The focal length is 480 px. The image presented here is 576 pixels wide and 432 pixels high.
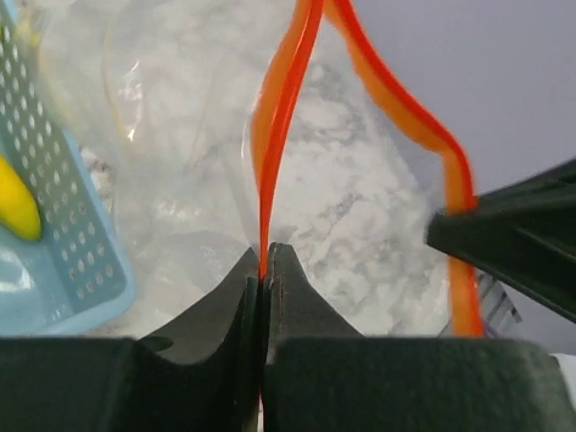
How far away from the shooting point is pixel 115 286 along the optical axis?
29.8 cm

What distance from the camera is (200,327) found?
0.083 m

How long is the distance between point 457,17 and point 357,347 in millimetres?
746

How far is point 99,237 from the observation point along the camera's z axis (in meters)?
0.301

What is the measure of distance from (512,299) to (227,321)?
2.555 feet

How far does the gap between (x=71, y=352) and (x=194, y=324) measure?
2.09 inches

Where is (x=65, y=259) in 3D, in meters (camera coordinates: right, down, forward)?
(-0.156, 0.031, 0.335)

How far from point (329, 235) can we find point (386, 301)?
0.355ft

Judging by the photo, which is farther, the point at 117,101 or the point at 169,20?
the point at 169,20

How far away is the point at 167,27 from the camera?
52.1cm

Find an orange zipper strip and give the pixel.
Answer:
[290, 79]

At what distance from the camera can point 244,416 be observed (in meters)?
0.067

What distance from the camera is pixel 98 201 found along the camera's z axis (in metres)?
0.300

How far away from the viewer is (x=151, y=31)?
0.507 m

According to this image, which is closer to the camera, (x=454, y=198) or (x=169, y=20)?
(x=454, y=198)

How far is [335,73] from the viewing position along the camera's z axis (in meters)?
0.717

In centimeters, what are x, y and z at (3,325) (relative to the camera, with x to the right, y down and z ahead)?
(-18.5, 7.1, 31.2)

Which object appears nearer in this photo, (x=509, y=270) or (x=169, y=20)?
(x=509, y=270)
